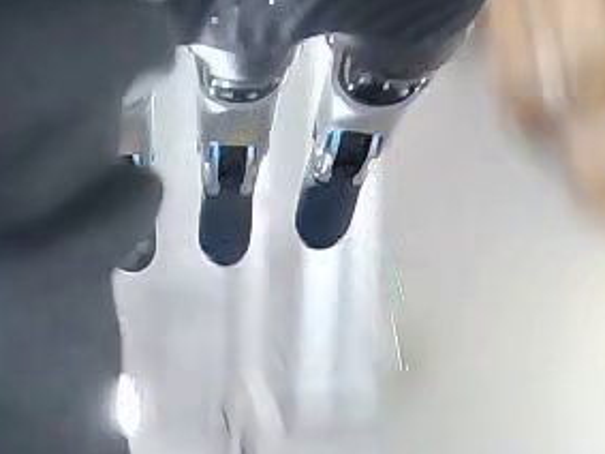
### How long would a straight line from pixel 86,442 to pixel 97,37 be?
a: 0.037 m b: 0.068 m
a

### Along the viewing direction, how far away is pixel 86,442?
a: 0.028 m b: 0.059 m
b

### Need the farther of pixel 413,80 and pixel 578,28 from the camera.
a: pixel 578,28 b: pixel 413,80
a

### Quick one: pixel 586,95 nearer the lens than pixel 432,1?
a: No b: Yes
a

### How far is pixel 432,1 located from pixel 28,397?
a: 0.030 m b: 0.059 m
b

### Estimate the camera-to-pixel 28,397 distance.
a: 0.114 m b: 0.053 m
b

